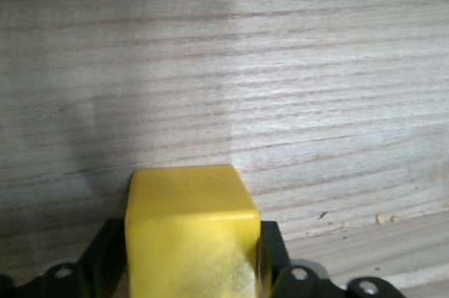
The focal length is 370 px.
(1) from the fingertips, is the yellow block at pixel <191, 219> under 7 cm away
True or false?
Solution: True
